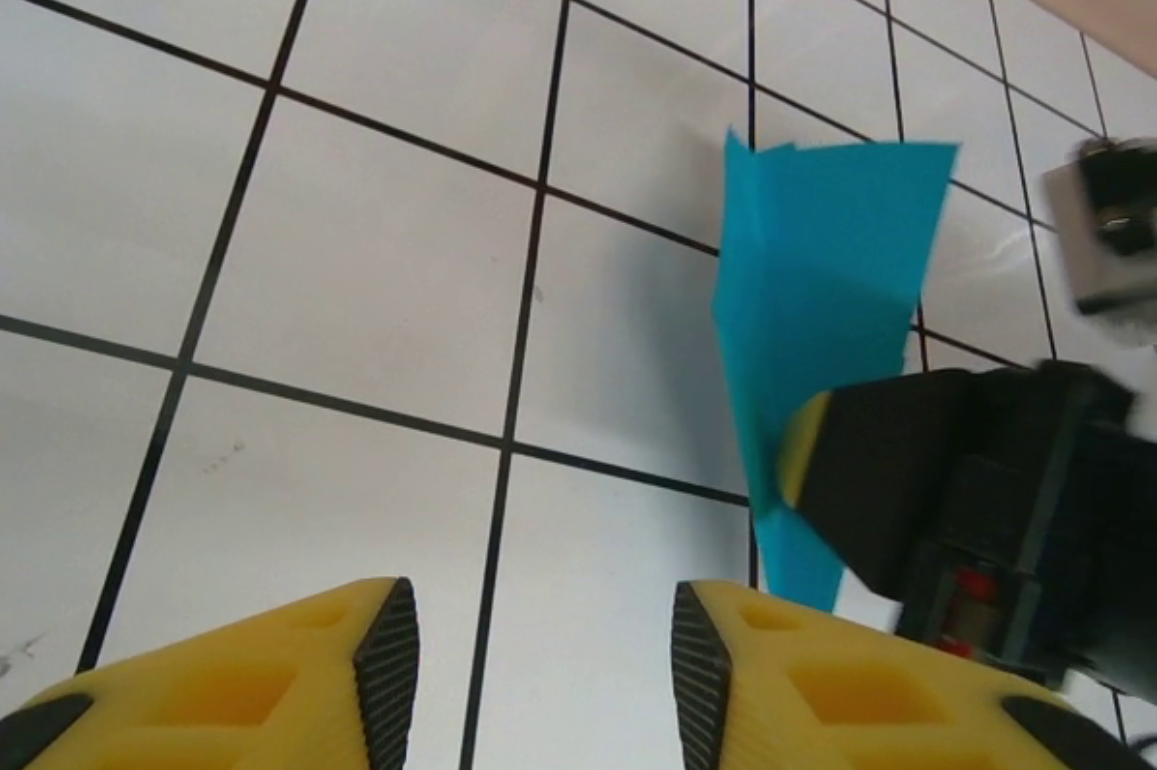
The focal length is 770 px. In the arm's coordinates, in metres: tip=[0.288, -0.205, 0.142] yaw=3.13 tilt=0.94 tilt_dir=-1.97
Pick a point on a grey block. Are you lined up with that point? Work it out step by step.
Grey block: at (1119, 225)
Going straight down, the gripper lands at: (313, 631)
Error right in the image ≈ 0.140 m
Error up in the image ≈ 0.085 m
Image right, in the arm's axes = (cos(yaw), sin(yaw)) = (cos(3.13), sin(3.13)) = (-1.000, 0.012)
Image up, in the arm's axes = (-sin(yaw), cos(yaw)) = (-0.012, -1.000)
Move = error right × image right + error up × image up = 0.140 × (-1.000, 0.012) + 0.085 × (-0.012, -1.000) = (-0.141, -0.083) m
Target = tip + move = (0.288, -0.205) + (-0.141, -0.083) = (0.147, -0.288) m
Distance to move = √((-0.141)² + (-0.083)²) = 0.164 m
Lined up (within 0.02 m)? 0.164 ≥ 0.02, so no
